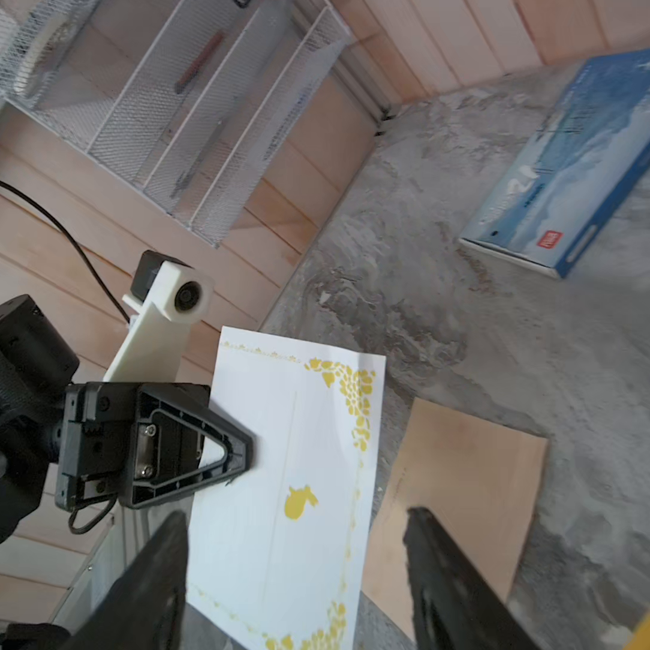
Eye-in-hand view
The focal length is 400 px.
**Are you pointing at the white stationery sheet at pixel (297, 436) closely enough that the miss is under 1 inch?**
No

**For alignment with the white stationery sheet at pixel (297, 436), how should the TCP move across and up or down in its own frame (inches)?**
left: 0.1, down: 2.0

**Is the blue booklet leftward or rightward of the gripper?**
right

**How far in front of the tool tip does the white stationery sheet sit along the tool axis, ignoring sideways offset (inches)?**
3.3

